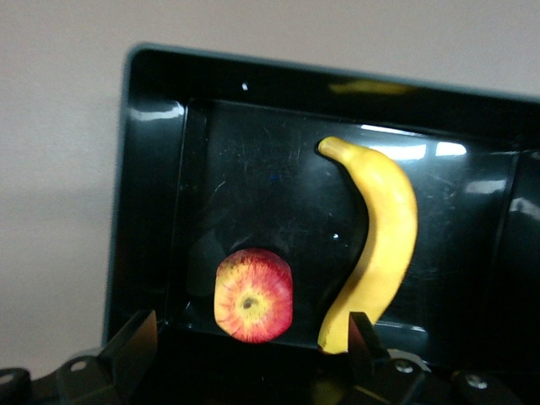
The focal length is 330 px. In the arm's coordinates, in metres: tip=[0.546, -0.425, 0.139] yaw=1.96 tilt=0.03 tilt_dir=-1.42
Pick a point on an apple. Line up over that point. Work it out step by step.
Apple: at (254, 278)
Spot straight below the gripper: (261, 280)
Gap right in the picture ≈ -0.005 m
Gap up in the picture ≈ 0.002 m
Picture right, in the arm's axes = (cos(yaw), sin(yaw)) = (cos(1.96), sin(1.96)) = (-0.379, 0.925)
Picture up, in the arm's axes = (-sin(yaw), cos(yaw)) = (-0.925, -0.379)
Move = gap right × picture right + gap up × picture up = -0.005 × (-0.379, 0.925) + 0.002 × (-0.925, -0.379) = (0.000, -0.005) m
Goal = tip + move = (0.546, -0.425) + (0.000, -0.005) = (0.546, -0.430) m
Distance to move = √(0.000² + (-0.005)²) = 0.005 m
Lined up to begin with (within 0.02 m)? 0.005 < 0.02, so yes
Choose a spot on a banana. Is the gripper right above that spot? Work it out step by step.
Banana: at (368, 291)
Spot straight below the gripper: (261, 280)
Gap right in the picture ≈ 0.087 m
Gap up in the picture ≈ -0.018 m
Picture right, in the arm's axes = (cos(yaw), sin(yaw)) = (cos(1.96), sin(1.96)) = (-0.379, 0.925)
Picture up, in the arm's axes = (-sin(yaw), cos(yaw)) = (-0.925, -0.379)
Move = gap right × picture right + gap up × picture up = 0.087 × (-0.379, 0.925) + (-0.018) × (-0.925, -0.379) = (-0.016, 0.087) m
Goal = tip + move = (0.546, -0.425) + (-0.016, 0.087) = (0.530, -0.338) m
Distance to move = √((-0.016)² + 0.087²) = 0.088 m
Lined up (within 0.02 m)? 0.088 ≥ 0.02, so no
